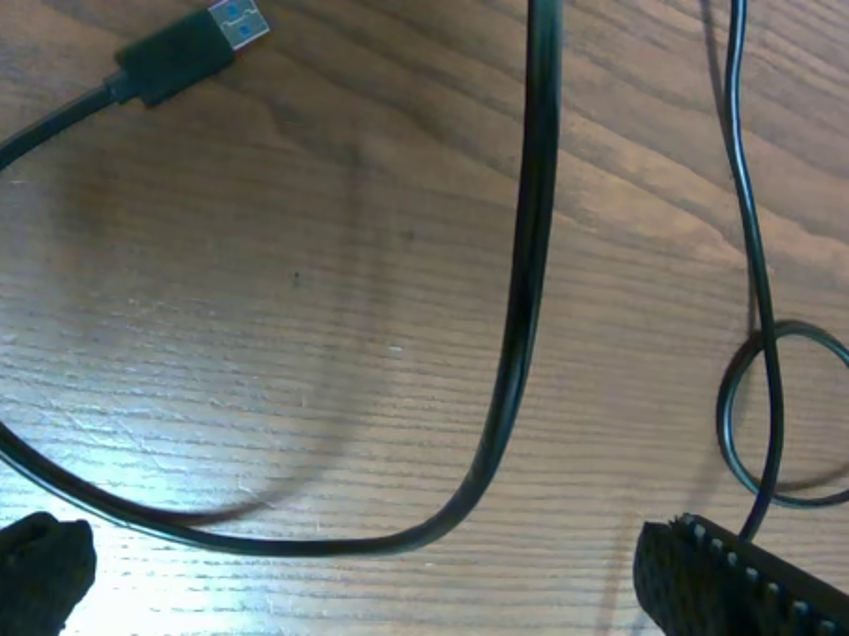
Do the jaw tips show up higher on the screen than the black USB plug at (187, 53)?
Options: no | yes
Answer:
no
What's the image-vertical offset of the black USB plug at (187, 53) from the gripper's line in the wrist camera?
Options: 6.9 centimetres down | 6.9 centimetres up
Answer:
6.9 centimetres up
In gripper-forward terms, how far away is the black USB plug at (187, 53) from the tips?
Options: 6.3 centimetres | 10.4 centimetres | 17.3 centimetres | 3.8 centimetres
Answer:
10.4 centimetres
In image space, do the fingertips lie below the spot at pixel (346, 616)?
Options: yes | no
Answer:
no
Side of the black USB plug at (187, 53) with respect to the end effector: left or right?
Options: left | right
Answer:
left
